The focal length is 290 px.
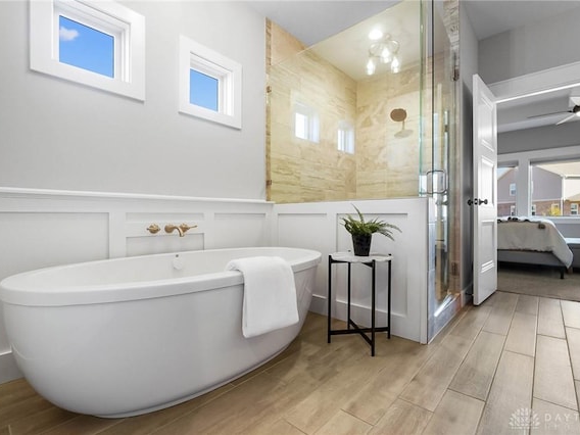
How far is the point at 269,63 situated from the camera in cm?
283

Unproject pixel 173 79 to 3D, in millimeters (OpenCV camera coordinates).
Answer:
(-836, -992, 2105)

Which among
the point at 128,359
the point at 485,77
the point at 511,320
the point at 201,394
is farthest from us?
the point at 485,77

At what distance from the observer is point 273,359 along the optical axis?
1.61 meters

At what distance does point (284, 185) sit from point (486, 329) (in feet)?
6.53

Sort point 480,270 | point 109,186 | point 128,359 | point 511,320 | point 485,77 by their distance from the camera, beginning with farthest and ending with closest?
point 485,77 > point 480,270 > point 511,320 > point 109,186 > point 128,359

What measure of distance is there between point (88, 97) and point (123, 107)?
0.18m

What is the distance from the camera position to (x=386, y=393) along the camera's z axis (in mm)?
1286

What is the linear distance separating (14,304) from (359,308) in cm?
185

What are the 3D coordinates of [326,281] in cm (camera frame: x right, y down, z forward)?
(29, 51, 231)

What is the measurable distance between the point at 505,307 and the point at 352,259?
175 centimetres

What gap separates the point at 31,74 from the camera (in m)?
1.54

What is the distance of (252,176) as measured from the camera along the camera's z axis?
2.69 m

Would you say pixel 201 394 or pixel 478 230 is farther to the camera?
pixel 478 230

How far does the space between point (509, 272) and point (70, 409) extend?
16.2 feet

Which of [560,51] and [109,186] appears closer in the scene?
[109,186]

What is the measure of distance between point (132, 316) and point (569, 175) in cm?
802

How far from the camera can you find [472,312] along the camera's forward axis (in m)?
2.39

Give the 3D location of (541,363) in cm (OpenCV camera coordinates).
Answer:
(134, 78, 152)

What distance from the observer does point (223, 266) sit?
84.6 inches

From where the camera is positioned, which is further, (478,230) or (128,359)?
(478,230)

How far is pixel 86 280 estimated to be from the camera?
1507 millimetres

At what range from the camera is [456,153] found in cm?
263
